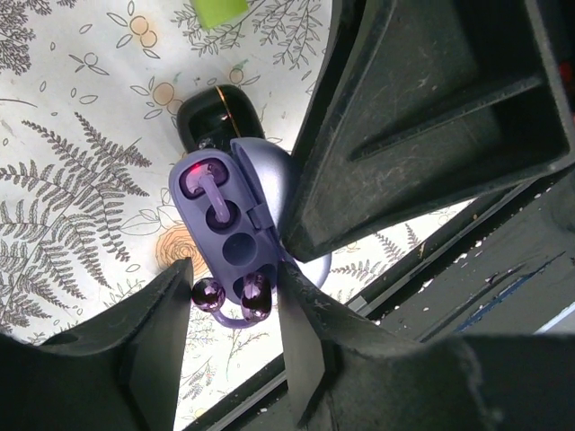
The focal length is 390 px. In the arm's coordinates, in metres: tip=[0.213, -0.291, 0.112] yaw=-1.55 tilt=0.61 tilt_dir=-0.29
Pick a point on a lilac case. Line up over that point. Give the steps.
Lilac case: pixel (238, 249)
Spot straight below the gripper: (233, 268)
Error right in the image ~ 0.001 m
Error up in the image ~ 0.009 m
Image right, in the arm's axes = (cos(yaw), sin(yaw)) = (cos(-1.55), sin(-1.55)) = (0.021, -1.000)
Image up, in the arm's axes = (-sin(yaw), cos(yaw)) = (1.000, 0.021)
Move = error right * image right + error up * image up = 0.001 * (0.021, -1.000) + 0.009 * (1.000, 0.021) = (0.009, -0.001) m
New position = tip + move = (0.213, -0.291) + (0.009, -0.001) = (0.222, -0.292) m
Distance to move = sqrt(0.009**2 + (-0.001)**2) = 0.009 m
Already lined up (within 0.02 m)? 0.009 < 0.02, so yes
